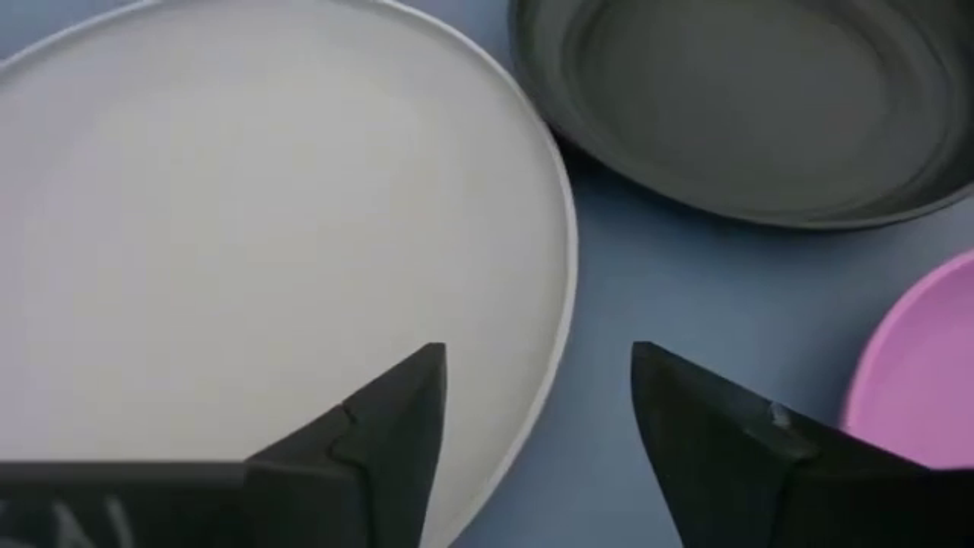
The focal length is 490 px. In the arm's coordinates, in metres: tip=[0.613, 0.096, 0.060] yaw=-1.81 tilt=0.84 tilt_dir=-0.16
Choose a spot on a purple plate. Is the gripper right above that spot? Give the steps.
Purple plate: pixel (921, 382)
Going straight down, the gripper lands at: (538, 390)
Offset right in the image ≈ 0.116 m
Offset up in the image ≈ 0.005 m
Image right, in the arm's axes = (cos(yaw), sin(yaw)) = (cos(-1.81), sin(-1.81)) = (-0.237, -0.972)
Image up, in the arm's axes = (-sin(yaw), cos(yaw)) = (0.972, -0.237)
Move = offset right × image right + offset up × image up = 0.116 × (-0.237, -0.972) + 0.005 × (0.972, -0.237) = (-0.023, -0.114) m
New position = tip + move = (0.613, 0.096) + (-0.023, -0.114) = (0.590, -0.018) m
Distance to move = √((-0.023)² + (-0.114)²) = 0.116 m
Lined up (within 0.02 m)? 0.116 ≥ 0.02, so no
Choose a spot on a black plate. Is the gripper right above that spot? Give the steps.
Black plate: pixel (746, 107)
Going straight down, the gripper lands at: (538, 390)
Offset right in the image ≈ 0.088 m
Offset up in the image ≈ 0.116 m
Image right, in the arm's axes = (cos(yaw), sin(yaw)) = (cos(-1.81), sin(-1.81)) = (-0.237, -0.972)
Image up, in the arm's axes = (-sin(yaw), cos(yaw)) = (0.972, -0.237)
Move = offset right × image right + offset up × image up = 0.088 × (-0.237, -0.972) + 0.116 × (0.972, -0.237) = (0.092, -0.113) m
New position = tip + move = (0.613, 0.096) + (0.092, -0.113) = (0.705, -0.017) m
Distance to move = √(0.092² + (-0.113)²) = 0.146 m
Lined up (within 0.02 m)? 0.146 ≥ 0.02, so no
